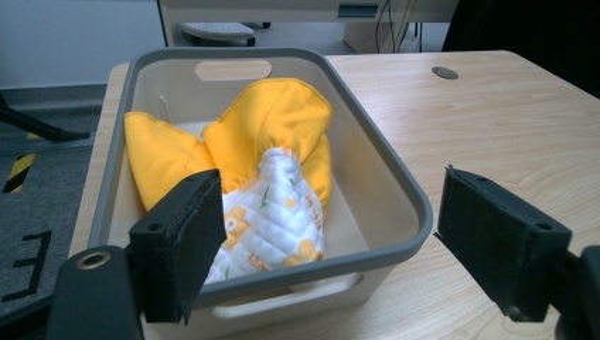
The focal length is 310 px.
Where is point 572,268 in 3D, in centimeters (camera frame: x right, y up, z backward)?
(5.7, -2.1, -6.4)

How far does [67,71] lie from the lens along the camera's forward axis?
1273mm

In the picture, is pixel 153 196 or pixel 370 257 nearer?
pixel 370 257

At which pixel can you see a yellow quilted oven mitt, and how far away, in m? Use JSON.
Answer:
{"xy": [273, 176], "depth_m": 0.204}

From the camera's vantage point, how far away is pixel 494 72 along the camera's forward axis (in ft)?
1.917

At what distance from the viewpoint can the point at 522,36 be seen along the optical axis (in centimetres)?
111.7

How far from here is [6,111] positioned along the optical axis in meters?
1.042

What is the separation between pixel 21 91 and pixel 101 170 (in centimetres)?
139.5

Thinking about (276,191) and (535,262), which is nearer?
(535,262)

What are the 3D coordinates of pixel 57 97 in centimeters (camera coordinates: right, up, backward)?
(-104.7, 31.5, -131.3)

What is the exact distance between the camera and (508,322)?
238mm

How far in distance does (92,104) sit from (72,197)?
1.788 ft

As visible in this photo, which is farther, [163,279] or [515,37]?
[515,37]

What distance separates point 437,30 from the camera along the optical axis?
197.0 centimetres

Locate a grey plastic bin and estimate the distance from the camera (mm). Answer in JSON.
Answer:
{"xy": [396, 189], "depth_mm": 223}

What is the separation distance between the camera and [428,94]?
49.0 centimetres

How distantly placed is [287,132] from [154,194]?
0.102 m

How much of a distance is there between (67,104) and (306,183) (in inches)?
59.57

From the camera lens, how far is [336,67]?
0.526 metres
